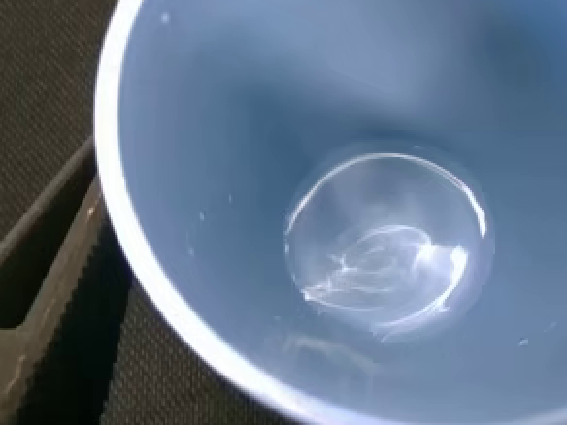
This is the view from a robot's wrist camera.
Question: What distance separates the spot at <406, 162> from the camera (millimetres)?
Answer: 151 mm

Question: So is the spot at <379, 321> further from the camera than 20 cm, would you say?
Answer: no

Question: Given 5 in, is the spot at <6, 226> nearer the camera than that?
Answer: no

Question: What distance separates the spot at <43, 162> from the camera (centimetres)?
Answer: 18.3 cm

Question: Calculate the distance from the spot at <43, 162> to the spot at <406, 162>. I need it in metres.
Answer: 0.104 m

